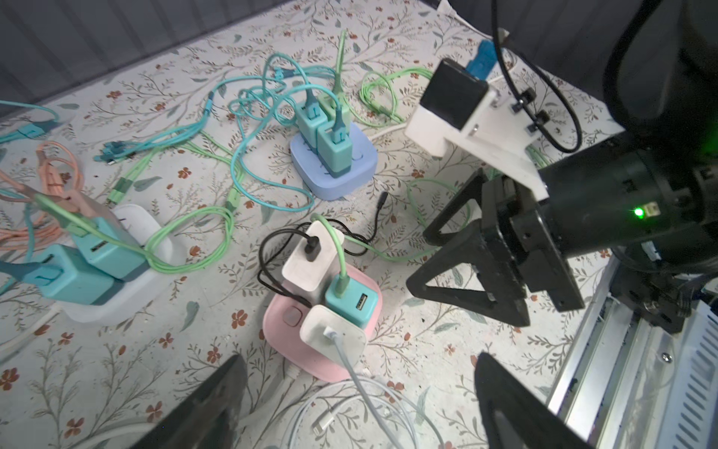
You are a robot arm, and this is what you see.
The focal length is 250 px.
which one closer to camera, pixel [167, 46] or pixel [106, 218]?
pixel [106, 218]
Does pixel [596, 417] appear deeper in the image than pixel [235, 91]? Return a boolean.
false
Along the viewing direction, how far away is pixel [577, 155]?
15 cm
Report the depth value at pixel [451, 122].
15 cm
Could you estimate how far pixel [169, 314] is from the camera?
26 cm
